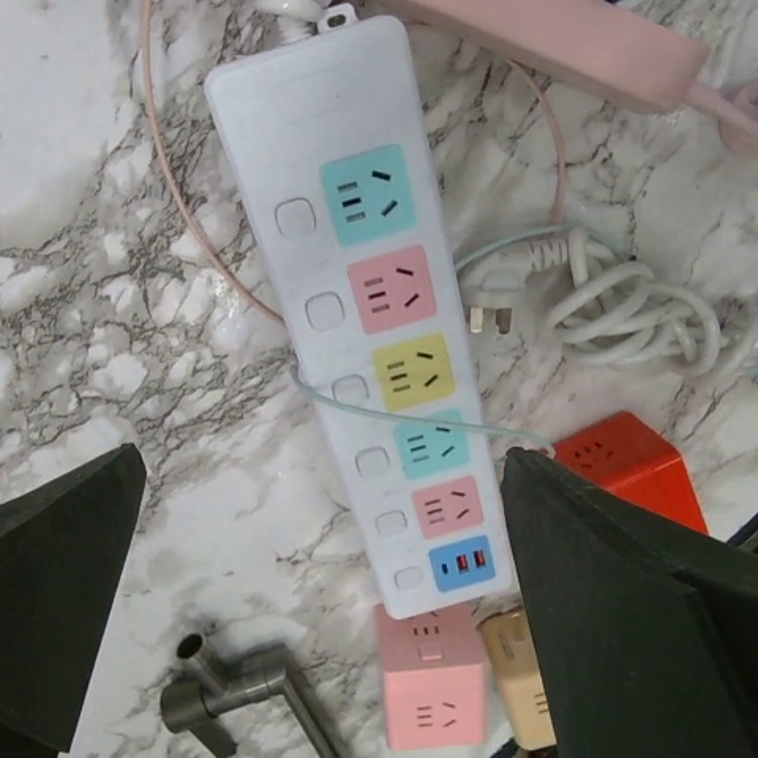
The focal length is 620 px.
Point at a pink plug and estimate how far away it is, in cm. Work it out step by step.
Pixel: (433, 659)
Endpoints: (384, 678), (485, 670)
Span in pixels = sqrt((485 - 384)^2 + (678 - 670)^2) = 101 px
True span: about 5.6 cm
Distance = focal length * true span / span in pixels = 620 * 5.6 / 101 = 34.4 cm
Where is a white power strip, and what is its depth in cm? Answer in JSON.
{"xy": [318, 117], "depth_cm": 23.6}
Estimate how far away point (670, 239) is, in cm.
32.9
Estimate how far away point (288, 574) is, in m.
0.388
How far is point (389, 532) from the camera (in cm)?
33.3
